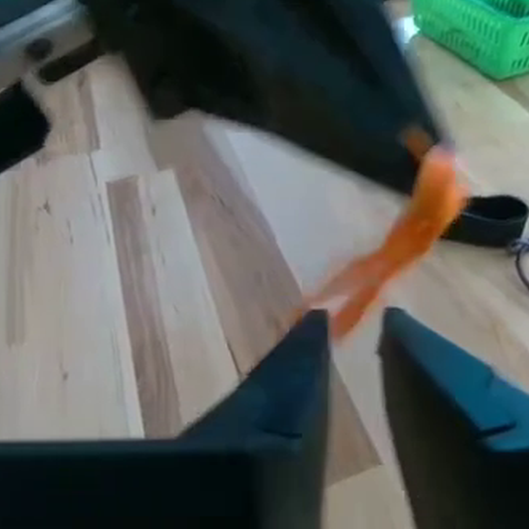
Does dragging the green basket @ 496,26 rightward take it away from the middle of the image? yes
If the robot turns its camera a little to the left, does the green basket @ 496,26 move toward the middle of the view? no
